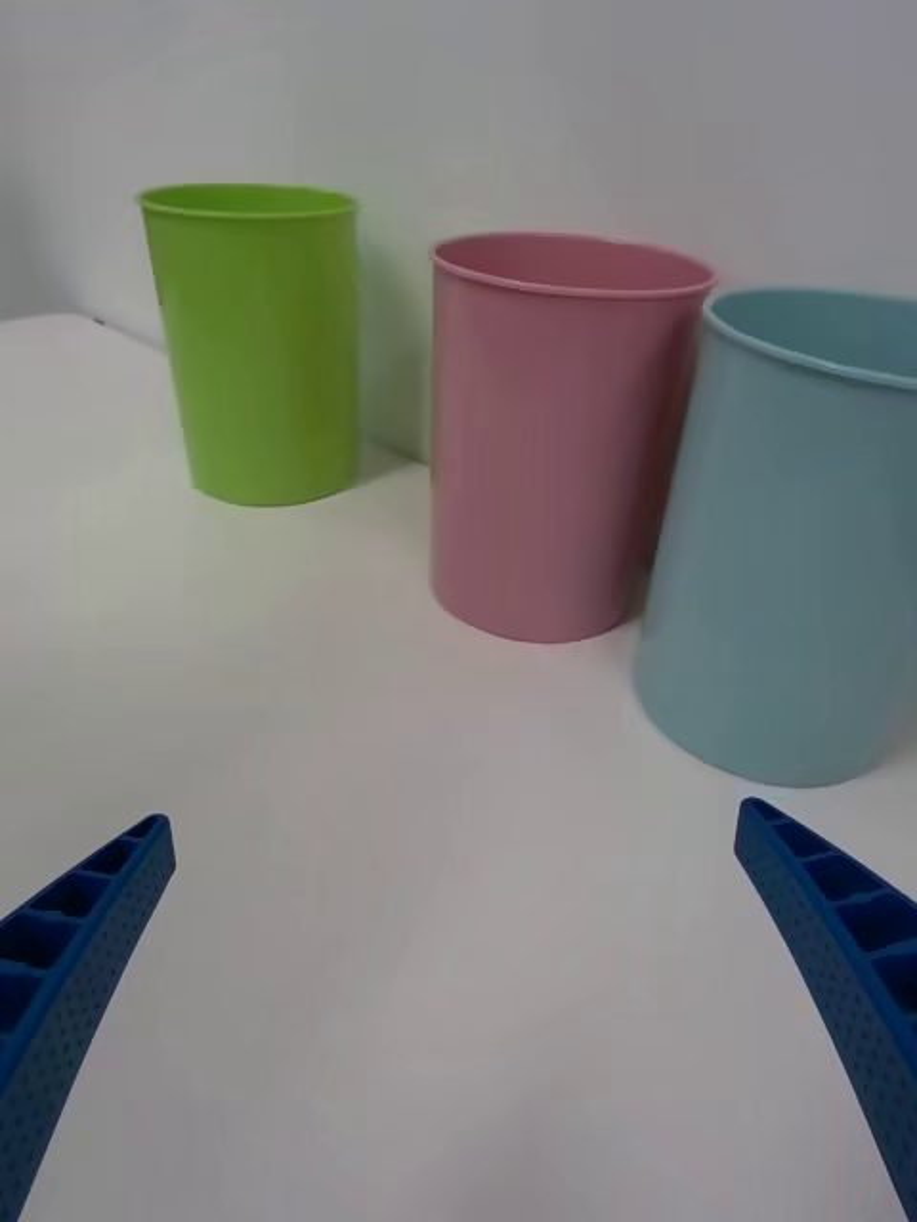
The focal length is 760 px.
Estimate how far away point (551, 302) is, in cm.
36.4
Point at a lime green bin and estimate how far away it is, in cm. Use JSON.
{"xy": [256, 338], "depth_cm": 54.4}
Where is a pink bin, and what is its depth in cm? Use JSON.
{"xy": [553, 430], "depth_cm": 40.6}
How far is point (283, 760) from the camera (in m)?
0.398
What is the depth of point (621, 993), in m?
0.303
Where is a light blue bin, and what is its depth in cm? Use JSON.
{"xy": [812, 537], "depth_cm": 31.2}
